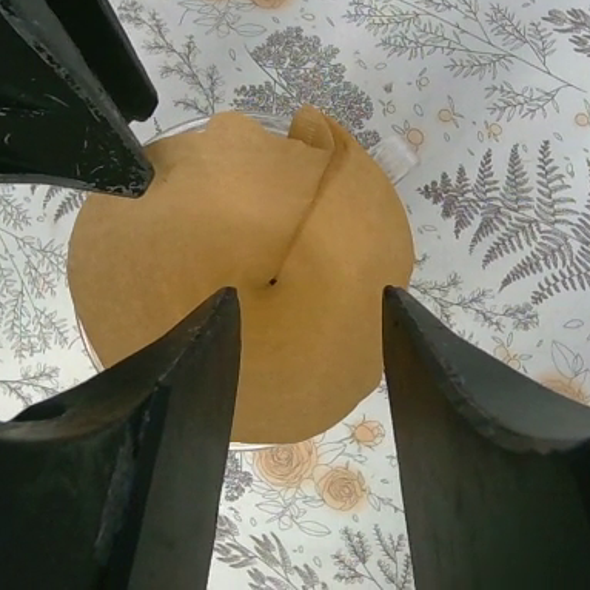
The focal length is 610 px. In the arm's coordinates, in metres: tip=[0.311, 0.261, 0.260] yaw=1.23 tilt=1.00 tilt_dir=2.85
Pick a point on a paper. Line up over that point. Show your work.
Paper: at (239, 267)
Spot straight below the gripper: (317, 305)
Error right in the image ≈ -0.025 m
Error up in the image ≈ 0.012 m
Image right, in the arm's axes = (cos(yaw), sin(yaw)) = (cos(1.23), sin(1.23)) = (0.334, 0.942)
Image up, in the arm's axes = (-sin(yaw), cos(yaw)) = (-0.942, 0.334)
Move = error right × image right + error up × image up = -0.025 × (0.334, 0.942) + 0.012 × (-0.942, 0.334) = (-0.020, -0.020) m
Target = tip + move = (0.311, 0.261) + (-0.020, -0.020) = (0.291, 0.241) m
Distance to move = √((-0.020)² + (-0.020)²) = 0.028 m
Lined up before the move (within 0.02 m)? 0.028 ≥ 0.02, so no
